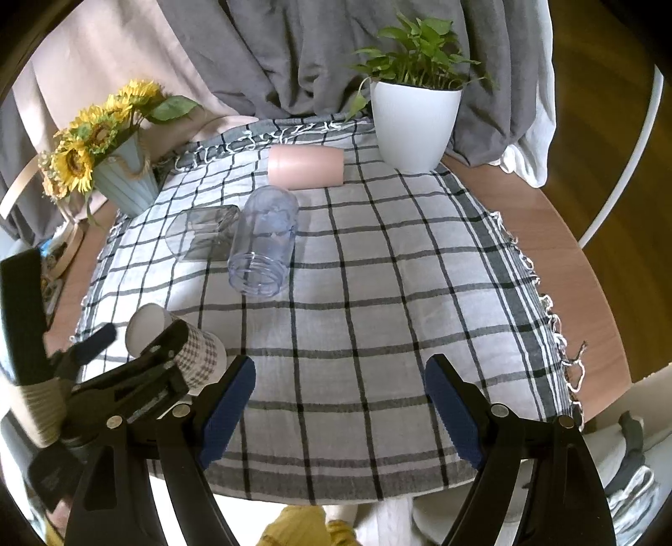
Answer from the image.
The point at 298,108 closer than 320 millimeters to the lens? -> No.
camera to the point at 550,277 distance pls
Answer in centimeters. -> 26.8 centimeters.
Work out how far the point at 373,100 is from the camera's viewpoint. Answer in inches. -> 12.0 inches.
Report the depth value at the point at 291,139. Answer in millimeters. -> 459 millimeters.
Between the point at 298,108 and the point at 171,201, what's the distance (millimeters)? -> 320 millimeters.
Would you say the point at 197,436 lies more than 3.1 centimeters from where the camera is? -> Yes.
